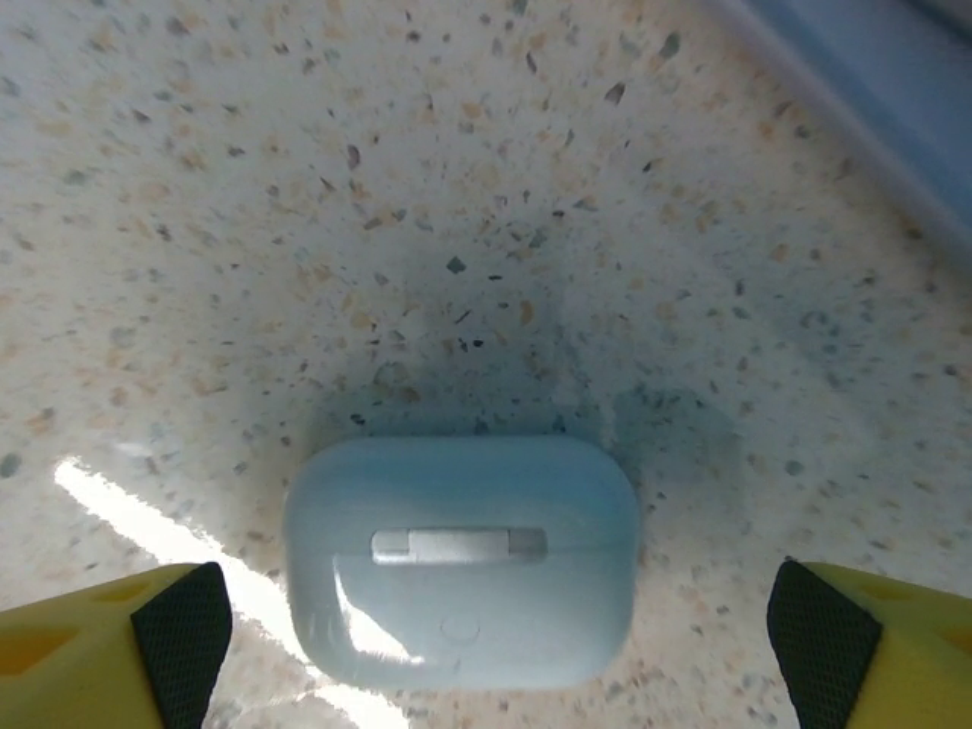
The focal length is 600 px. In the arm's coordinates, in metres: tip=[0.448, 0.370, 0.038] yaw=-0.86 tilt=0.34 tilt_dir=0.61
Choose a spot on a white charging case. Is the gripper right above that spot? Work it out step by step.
White charging case: at (460, 555)
Going straight down, the gripper lands at: (496, 588)
Offset right in the image ≈ -0.005 m
Offset up in the image ≈ 0.006 m
Image right, in the arm's axes = (cos(yaw), sin(yaw)) = (cos(-0.86), sin(-0.86)) = (0.652, -0.758)
Image up, in the arm's axes = (-sin(yaw), cos(yaw)) = (0.758, 0.652)
Move = offset right × image right + offset up × image up = -0.005 × (0.652, -0.758) + 0.006 × (0.758, 0.652) = (0.001, 0.008) m
Target = tip + move = (0.448, 0.370) + (0.001, 0.008) = (0.449, 0.378) m
Length of the move = √(0.001² + 0.008²) = 0.008 m
Lined up (within 0.02 m)? 0.008 < 0.02, so yes
